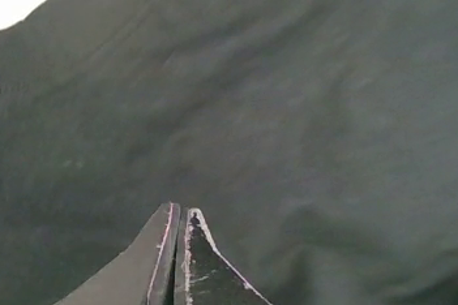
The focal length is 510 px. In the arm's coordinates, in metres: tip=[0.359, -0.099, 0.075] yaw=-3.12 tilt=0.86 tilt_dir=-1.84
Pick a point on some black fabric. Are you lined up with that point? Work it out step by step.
Black fabric: at (305, 48)
Spot straight below the gripper: (136, 189)
Offset right in the picture: about 0.078 m
Offset up in the picture: about 0.061 m
Picture right, in the arm's axes = (cos(yaw), sin(yaw)) = (cos(-3.12), sin(-3.12)) = (-1.000, -0.022)
Picture up, in the arm's axes = (-sin(yaw), cos(yaw)) = (0.022, -1.000)
Move = offset right * picture right + offset up * picture up = 0.078 * (-1.000, -0.022) + 0.061 * (0.022, -1.000) = (-0.077, -0.063) m
Goal = tip + move = (0.359, -0.099) + (-0.077, -0.063) = (0.282, -0.162) m
Distance to move = sqrt((-0.077)^2 + (-0.063)^2) = 0.099 m
Lined up (within 0.02 m)? 0.099 >= 0.02, so no
